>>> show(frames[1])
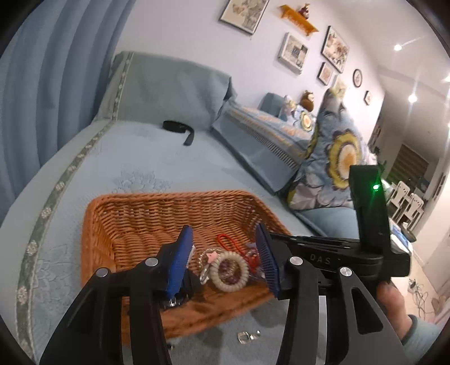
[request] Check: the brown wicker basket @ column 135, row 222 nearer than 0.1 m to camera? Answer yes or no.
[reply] no
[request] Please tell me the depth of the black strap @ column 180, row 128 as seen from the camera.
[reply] approx. 0.895 m
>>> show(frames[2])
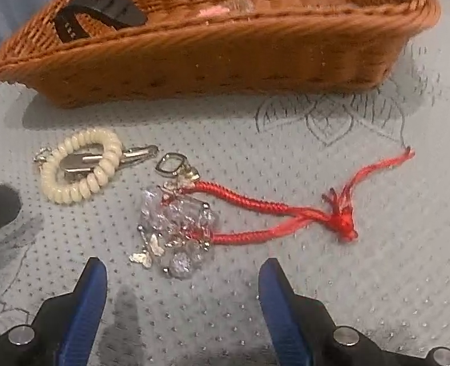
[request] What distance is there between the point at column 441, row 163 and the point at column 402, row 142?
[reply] approx. 0.024 m
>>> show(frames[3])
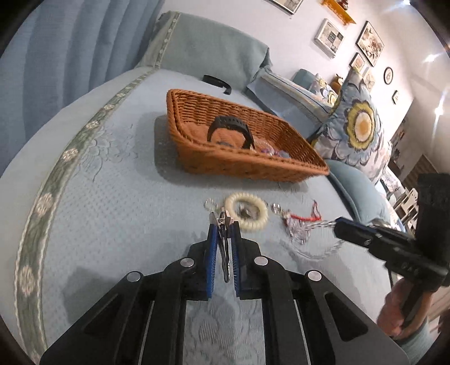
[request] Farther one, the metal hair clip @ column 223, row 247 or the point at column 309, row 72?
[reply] the point at column 309, row 72
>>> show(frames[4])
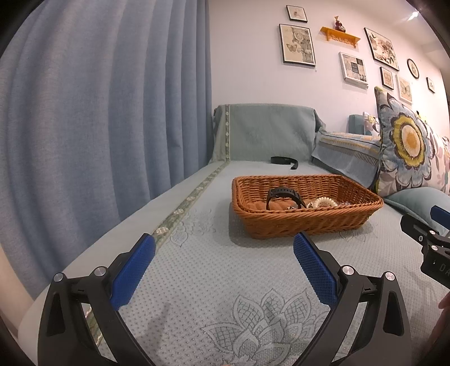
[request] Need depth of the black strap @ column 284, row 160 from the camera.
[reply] approx. 1.083 m
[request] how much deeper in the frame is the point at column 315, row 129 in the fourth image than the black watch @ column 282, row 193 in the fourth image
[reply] approx. 0.909 m
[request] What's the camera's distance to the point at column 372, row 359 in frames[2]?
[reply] approx. 0.068 m
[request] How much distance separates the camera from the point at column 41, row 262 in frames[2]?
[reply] approx. 0.154 m
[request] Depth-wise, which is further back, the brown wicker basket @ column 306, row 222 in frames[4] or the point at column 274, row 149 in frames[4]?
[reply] the point at column 274, row 149 in frames[4]
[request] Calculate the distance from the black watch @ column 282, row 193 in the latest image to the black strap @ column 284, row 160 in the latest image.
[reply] approx. 0.897 m
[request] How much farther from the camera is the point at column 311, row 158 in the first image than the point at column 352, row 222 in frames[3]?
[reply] 0.302 m
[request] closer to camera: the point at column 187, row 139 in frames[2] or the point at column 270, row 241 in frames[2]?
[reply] the point at column 270, row 241 in frames[2]
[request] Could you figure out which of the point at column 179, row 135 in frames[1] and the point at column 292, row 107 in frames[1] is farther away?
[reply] the point at column 292, row 107 in frames[1]
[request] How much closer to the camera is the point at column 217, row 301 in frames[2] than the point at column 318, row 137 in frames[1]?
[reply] 0.298 m
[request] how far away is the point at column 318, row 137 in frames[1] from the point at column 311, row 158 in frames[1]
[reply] approx. 0.067 m
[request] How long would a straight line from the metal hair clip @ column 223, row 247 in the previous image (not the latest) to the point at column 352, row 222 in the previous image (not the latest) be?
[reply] approx. 0.134 m
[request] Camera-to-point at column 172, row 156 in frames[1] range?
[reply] approx. 0.544 m
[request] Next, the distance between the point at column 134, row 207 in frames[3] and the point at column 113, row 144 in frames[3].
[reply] approx. 0.113 m
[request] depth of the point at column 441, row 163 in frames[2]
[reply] approx. 0.150 m
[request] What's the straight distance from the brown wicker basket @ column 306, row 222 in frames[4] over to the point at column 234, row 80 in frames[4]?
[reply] approx. 1.423 m
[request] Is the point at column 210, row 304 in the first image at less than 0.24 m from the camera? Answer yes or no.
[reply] yes
